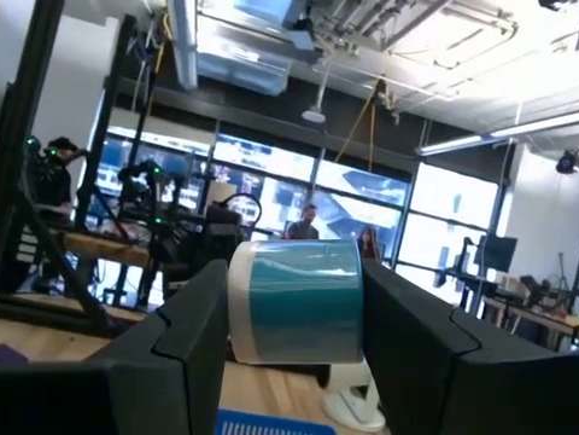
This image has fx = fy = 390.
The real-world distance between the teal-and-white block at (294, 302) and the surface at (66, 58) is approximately 4.10 meters.
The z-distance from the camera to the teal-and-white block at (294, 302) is 0.10 meters.
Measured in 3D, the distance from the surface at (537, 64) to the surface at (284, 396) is 3.97 meters.
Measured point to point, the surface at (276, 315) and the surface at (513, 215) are 5.09 meters apart.
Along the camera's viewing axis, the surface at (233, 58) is 3.98 meters out.
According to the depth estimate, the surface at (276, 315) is 0.10 meters from the camera.
